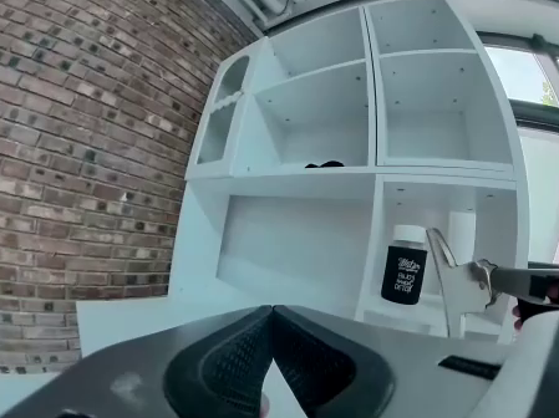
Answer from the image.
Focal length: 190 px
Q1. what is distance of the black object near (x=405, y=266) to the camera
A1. Looks like 0.304 meters.

